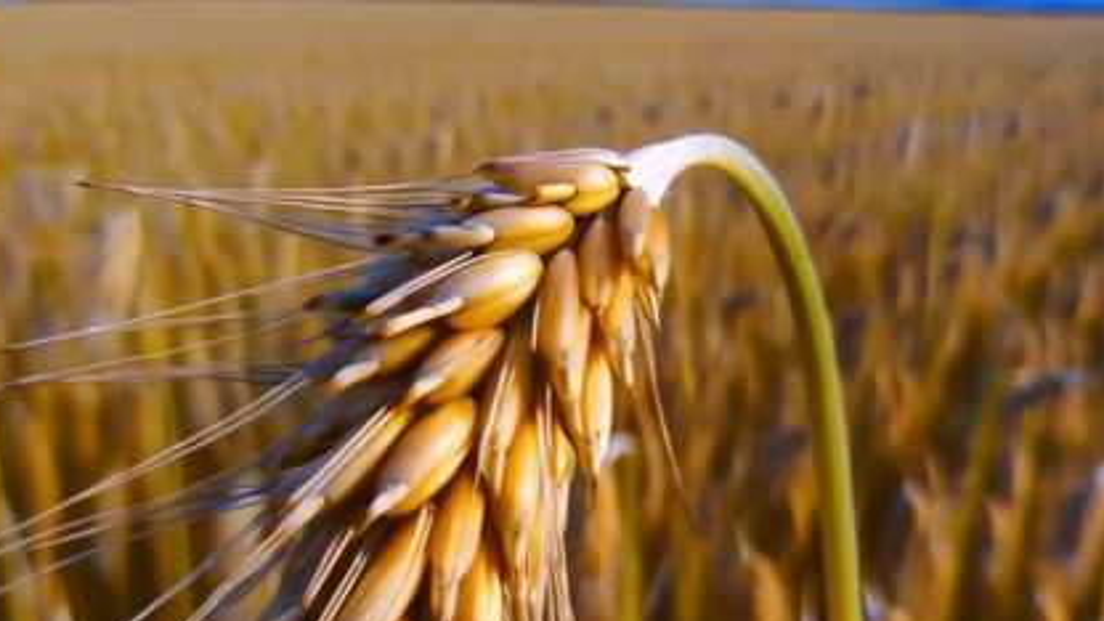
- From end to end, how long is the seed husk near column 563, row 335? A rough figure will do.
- About 1 centimeter
